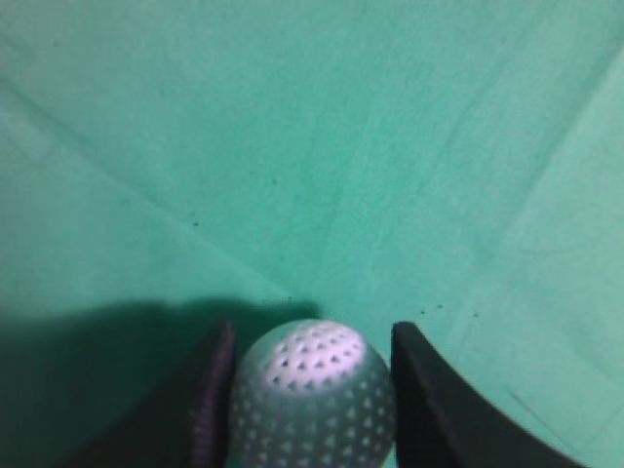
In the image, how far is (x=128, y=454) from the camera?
65 millimetres

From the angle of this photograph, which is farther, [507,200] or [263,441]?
[507,200]

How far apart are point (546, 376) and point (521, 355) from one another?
0.012 m

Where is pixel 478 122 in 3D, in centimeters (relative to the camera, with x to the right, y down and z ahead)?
(5.1, -3.0, 15.0)

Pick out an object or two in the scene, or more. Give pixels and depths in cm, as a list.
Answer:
- white dimpled ball (312,394): 10.6 cm

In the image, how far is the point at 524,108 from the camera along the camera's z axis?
15.1 cm

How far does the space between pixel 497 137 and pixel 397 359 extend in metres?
0.083

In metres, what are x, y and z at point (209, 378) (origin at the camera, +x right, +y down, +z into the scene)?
(-0.019, 0.030, 0.088)

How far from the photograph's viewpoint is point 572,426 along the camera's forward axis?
163 millimetres

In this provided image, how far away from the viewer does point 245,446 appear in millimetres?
105

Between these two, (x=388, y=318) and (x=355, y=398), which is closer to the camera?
(x=355, y=398)

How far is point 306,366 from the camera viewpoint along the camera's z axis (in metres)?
0.109

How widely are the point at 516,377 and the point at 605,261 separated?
1.89 inches

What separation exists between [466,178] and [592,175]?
0.133 feet

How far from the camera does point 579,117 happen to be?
0.152 metres

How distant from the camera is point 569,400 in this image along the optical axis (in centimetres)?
16.3

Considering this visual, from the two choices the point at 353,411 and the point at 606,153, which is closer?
the point at 353,411

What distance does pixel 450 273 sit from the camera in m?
0.153
